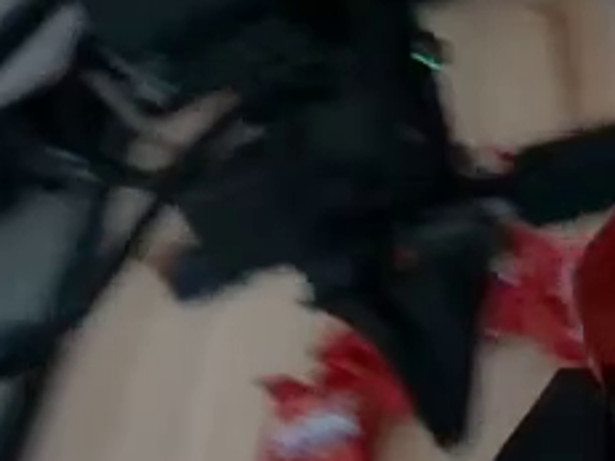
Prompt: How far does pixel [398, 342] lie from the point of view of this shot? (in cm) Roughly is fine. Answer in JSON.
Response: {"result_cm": 31}

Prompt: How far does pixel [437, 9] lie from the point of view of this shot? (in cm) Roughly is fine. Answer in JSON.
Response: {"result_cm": 68}

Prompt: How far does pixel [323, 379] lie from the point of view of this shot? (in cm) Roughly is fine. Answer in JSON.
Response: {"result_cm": 46}

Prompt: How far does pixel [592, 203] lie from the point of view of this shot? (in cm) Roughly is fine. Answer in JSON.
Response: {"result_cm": 25}

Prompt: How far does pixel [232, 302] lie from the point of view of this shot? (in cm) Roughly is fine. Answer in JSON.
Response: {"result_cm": 58}

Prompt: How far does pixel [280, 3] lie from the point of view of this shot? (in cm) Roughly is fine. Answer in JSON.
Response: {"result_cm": 24}

